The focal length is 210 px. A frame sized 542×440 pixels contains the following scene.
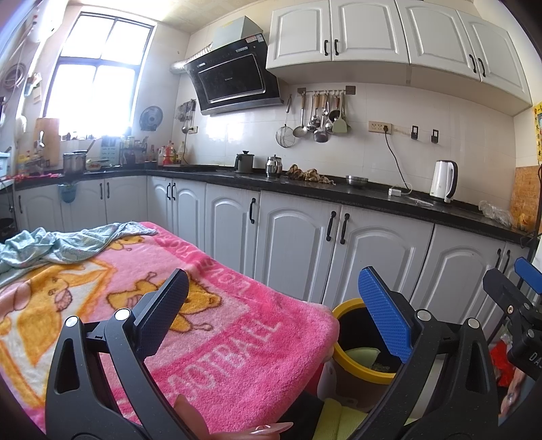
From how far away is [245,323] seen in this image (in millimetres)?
316

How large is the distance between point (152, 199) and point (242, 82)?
124.9cm

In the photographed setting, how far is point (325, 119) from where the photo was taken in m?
1.274

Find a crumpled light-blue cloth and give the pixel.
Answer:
(64, 242)

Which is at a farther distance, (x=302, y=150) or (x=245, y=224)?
(x=302, y=150)

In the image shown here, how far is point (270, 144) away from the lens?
61.60 inches

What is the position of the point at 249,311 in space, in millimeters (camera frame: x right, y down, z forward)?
(-39, 175, 352)

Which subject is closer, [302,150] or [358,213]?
[358,213]

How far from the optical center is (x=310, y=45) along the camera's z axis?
3.115 feet

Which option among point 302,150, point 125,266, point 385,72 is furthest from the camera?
point 302,150

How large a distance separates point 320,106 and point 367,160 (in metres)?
0.505

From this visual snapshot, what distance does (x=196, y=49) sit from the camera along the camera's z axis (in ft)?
6.206

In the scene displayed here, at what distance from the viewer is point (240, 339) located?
278 mm

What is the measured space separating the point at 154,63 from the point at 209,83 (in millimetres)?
1094

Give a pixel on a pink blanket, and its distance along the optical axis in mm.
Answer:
[236, 341], 272 mm

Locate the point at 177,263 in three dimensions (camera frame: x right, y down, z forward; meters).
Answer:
(-0.237, 0.122, 0.483)

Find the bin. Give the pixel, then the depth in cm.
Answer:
(341, 306), 45.2 cm

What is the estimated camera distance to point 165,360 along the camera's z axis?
8.10 inches

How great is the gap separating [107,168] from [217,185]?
1280 mm

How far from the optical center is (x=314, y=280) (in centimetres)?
92.2
